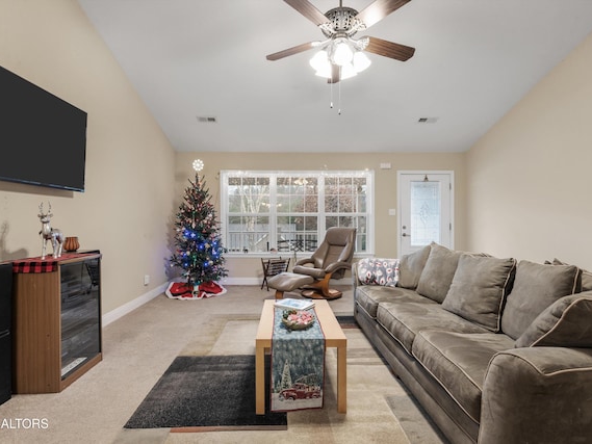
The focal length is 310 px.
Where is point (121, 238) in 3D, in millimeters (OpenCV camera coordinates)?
(-2090, 199, 3630)

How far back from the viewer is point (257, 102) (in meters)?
4.28

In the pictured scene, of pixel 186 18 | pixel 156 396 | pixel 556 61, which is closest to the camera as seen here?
pixel 156 396

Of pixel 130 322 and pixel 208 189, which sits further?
pixel 208 189

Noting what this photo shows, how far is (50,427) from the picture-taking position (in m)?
1.65

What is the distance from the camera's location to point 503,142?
4704mm

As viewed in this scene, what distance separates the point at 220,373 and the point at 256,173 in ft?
12.8

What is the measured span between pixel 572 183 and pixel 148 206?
5301 millimetres

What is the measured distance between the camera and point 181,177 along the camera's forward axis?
5.44 meters

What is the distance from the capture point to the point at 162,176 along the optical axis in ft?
15.9

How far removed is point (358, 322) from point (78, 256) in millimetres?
2618

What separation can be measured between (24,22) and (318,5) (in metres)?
2.44

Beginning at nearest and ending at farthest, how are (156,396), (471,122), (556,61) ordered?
(156,396)
(556,61)
(471,122)

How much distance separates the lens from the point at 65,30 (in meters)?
2.74

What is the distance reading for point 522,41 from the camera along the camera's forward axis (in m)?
3.37

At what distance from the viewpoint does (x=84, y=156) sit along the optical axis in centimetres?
285

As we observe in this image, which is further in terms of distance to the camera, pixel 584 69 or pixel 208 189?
pixel 208 189

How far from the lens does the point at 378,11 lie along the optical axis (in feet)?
6.83

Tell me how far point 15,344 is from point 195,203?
299 cm

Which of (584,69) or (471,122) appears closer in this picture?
(584,69)

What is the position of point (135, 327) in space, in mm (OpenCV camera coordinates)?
(-1704, 1115, 3231)

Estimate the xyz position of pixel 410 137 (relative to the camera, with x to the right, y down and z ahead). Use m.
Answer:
(1.89, -1.40, 5.20)

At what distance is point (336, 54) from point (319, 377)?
2.21 metres
